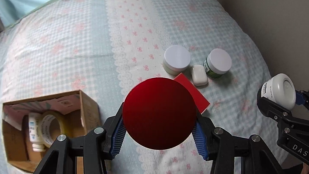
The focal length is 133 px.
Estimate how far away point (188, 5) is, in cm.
48.3
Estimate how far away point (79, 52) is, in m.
0.352
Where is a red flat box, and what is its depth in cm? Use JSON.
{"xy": [198, 97], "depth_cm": 29.5}
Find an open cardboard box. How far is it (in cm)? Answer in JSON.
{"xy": [89, 110], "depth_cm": 23.2}
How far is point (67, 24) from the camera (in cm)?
40.0
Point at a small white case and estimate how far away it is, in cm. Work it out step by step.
Pixel: (199, 75)
Opposite edges: (196, 64), (201, 86)
Apparent size = √((201 − 196)² + (86 − 64)²) = 23 px
Physical size ≈ 5.9 cm
Depth = focal length × physical size / apparent size = 133 × 5.9 / 23 = 34.1 cm
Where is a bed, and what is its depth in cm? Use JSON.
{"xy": [73, 48], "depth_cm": 35.7}
